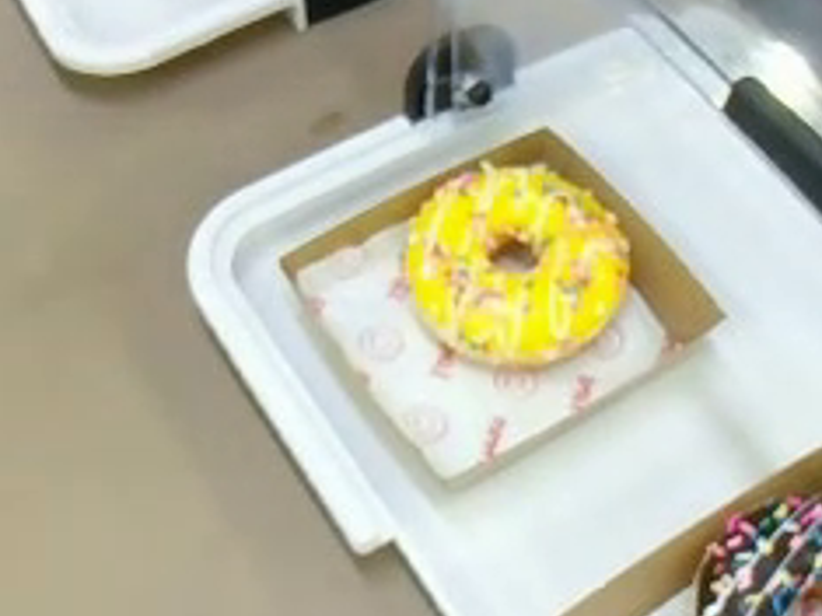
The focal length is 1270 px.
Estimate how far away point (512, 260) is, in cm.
52.8
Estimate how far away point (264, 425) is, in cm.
52.4
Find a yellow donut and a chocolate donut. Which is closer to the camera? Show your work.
Yellow donut: at (519, 264), depth ≈ 52.7 cm
Chocolate donut: at (816, 593), depth ≈ 44.8 cm
Compare the depths: 44.8 < 52.7
Closer to the camera: chocolate donut
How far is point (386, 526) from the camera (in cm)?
47.4
